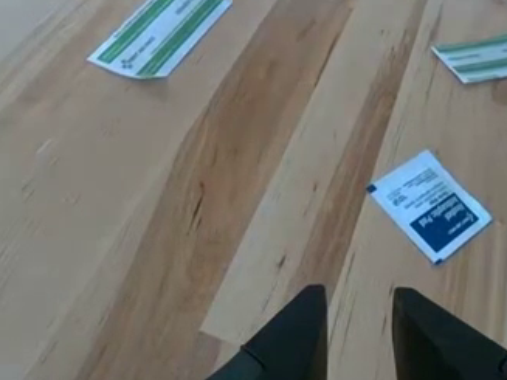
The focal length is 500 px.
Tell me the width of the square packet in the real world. about 51 mm
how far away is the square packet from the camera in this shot about 251 mm
